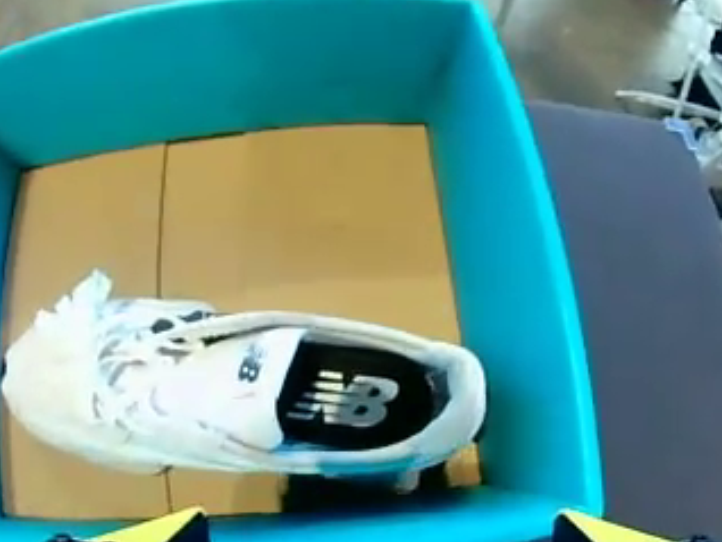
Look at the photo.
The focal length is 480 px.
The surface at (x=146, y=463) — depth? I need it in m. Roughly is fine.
approx. 0.24 m
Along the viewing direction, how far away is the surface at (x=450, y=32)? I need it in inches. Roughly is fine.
approx. 11 in
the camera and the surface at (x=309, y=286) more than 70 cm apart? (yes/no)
no
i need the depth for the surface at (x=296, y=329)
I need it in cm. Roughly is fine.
approx. 21 cm
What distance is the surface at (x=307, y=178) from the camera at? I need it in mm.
approx. 357 mm
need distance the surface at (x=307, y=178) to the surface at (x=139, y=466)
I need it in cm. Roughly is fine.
approx. 23 cm
